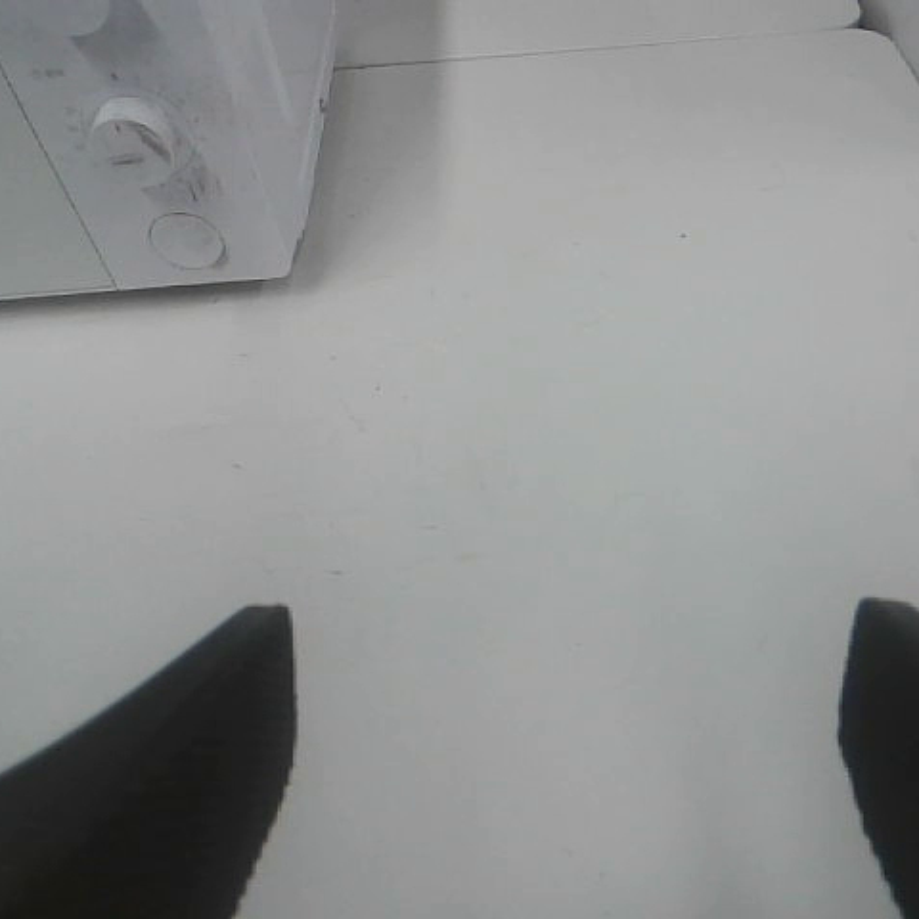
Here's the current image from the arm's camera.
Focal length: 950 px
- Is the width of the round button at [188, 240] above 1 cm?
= yes
